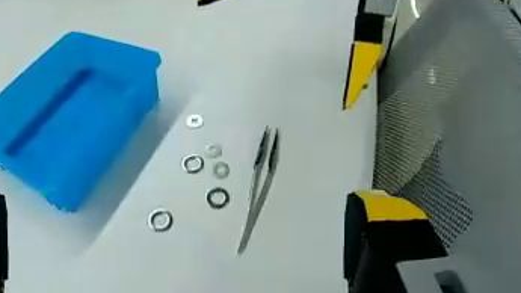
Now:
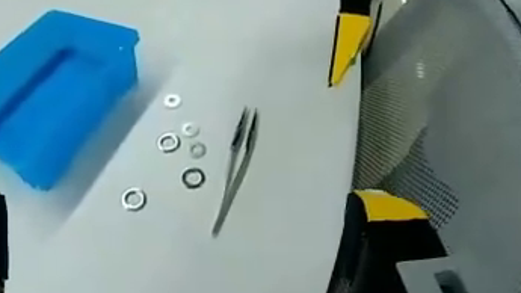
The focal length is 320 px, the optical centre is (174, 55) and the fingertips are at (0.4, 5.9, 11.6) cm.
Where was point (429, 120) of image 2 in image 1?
[443, 132]
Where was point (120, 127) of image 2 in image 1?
[143, 149]
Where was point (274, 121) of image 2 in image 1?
[294, 141]
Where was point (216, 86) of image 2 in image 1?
[237, 107]
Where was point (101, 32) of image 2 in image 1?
[123, 54]
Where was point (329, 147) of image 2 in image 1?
[347, 164]
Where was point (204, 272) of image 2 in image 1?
[230, 288]
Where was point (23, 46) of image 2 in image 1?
[44, 68]
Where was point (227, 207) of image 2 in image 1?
[251, 226]
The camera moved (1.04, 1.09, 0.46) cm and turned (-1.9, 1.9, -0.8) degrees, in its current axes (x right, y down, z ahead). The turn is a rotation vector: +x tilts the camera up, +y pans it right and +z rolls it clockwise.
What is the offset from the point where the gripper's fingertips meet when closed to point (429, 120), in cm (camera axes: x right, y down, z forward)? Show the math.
In image 1: (443, 132)
Lens distortion: too large to triangulate
Estimated depth ≈ 21.7 cm
Right of the camera ≈ 23.1 cm
Down from the camera ≈ 5.8 cm
From the fingertips = (right, down, depth) - fingertips = (23.1, 5.8, 21.7) - (0.4, 5.9, 11.6) = (22.7, -0.1, 10.1) cm
Between the fingers? no
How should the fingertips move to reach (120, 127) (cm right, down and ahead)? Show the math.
In image 1: (143, 149)
Lens distortion: too large to triangulate
Estimated depth ≈ 28.2 cm
Right of the camera ≈ -4.9 cm
Down from the camera ≈ 6.5 cm
From the fingertips = (right, down, depth) - fingertips = (-4.9, 6.5, 28.2) - (0.4, 5.9, 11.6) = (-5.3, 0.6, 16.6) cm
Between the fingers? no
